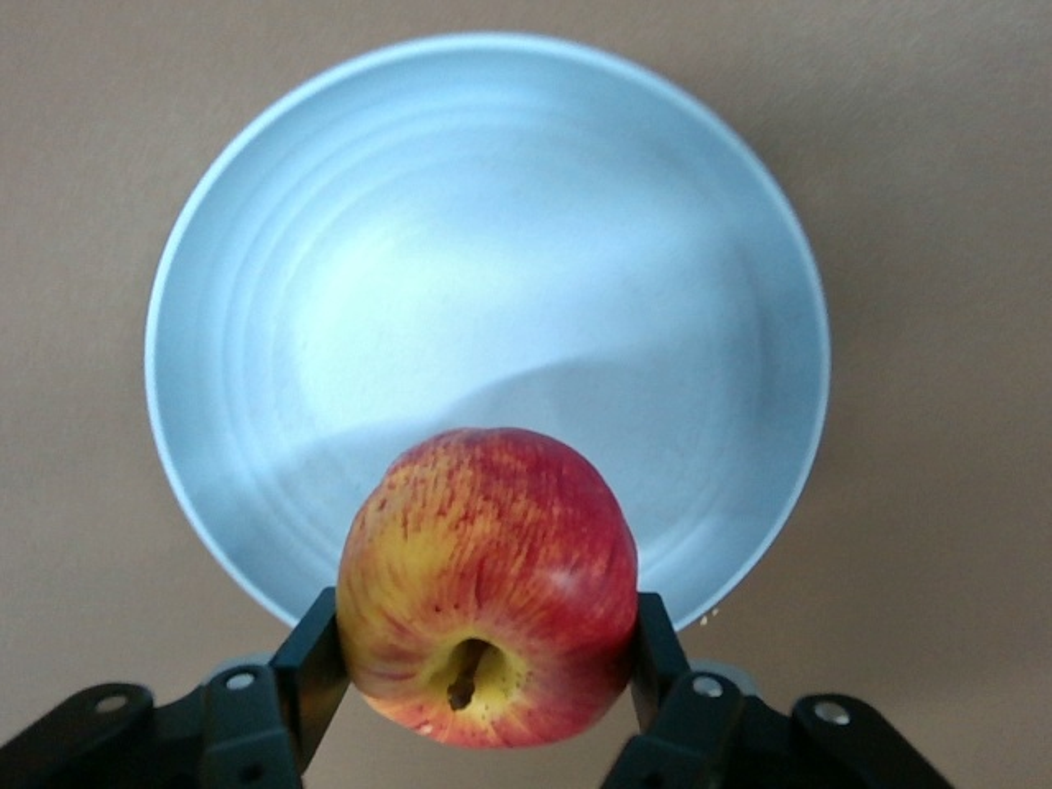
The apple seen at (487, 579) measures 62 mm across.
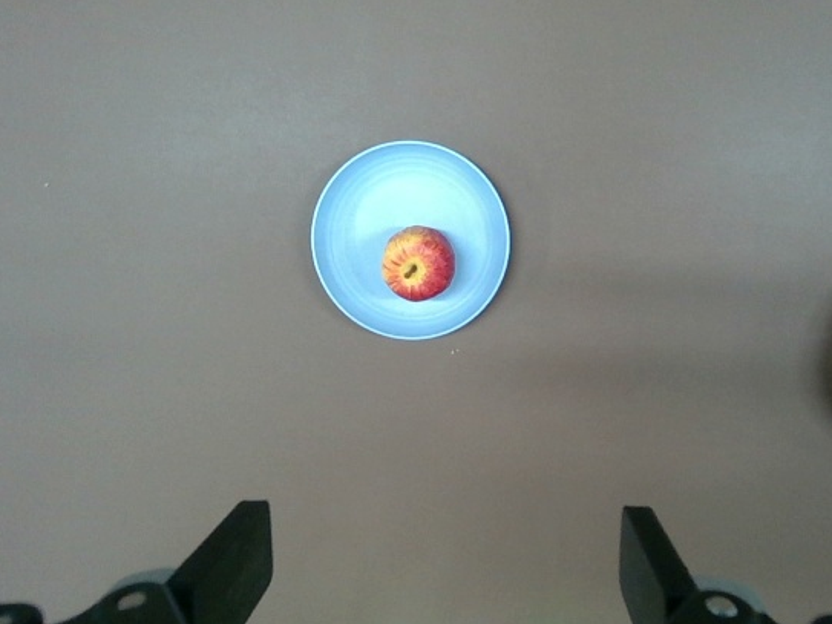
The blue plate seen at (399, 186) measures 199 mm across.
